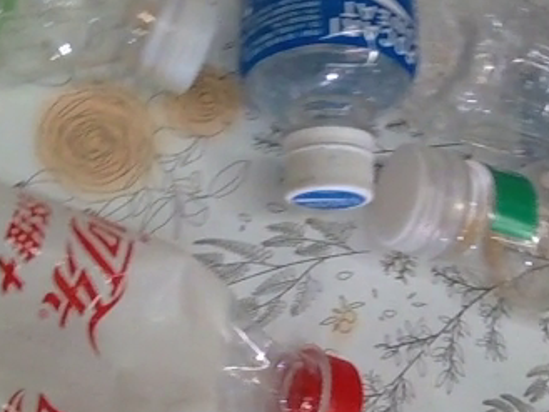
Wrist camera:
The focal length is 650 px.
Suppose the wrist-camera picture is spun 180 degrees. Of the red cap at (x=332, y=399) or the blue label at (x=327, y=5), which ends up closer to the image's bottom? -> The blue label
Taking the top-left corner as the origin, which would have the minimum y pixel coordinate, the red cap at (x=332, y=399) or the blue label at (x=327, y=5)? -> The blue label
